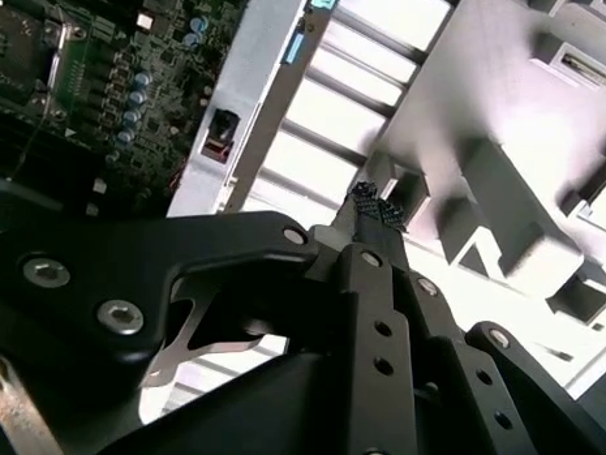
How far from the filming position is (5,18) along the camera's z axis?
1.050 ft

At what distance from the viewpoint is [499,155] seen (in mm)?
328

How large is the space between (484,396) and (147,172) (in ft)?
1.045

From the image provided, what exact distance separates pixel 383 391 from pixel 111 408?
4.0 cm

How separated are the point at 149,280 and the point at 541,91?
0.325m

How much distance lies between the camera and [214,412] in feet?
0.226

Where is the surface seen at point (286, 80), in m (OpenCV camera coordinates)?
(-0.010, -0.092, 0.332)

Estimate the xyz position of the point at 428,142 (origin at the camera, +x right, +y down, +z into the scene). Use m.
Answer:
(0.087, -0.058, 0.358)

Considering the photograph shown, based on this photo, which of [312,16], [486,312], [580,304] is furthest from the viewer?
[486,312]

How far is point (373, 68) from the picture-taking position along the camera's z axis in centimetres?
34.2

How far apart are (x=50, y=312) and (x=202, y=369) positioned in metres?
0.429

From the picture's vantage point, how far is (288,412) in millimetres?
74

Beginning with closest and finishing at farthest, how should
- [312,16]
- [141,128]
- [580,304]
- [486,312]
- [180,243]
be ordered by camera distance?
[180,243] → [312,16] → [141,128] → [580,304] → [486,312]

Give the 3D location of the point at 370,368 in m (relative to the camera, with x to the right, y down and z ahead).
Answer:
(0.011, 0.022, 0.080)

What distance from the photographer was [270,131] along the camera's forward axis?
35.0 centimetres

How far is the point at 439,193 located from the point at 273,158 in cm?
12.3

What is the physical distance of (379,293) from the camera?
0.106 m

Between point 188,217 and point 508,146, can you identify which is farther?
point 508,146

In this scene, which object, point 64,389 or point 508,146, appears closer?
point 64,389

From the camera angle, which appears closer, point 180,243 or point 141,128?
point 180,243

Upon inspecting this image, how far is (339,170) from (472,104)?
0.101 m

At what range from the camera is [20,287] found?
0.071 meters

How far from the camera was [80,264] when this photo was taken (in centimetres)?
8.0
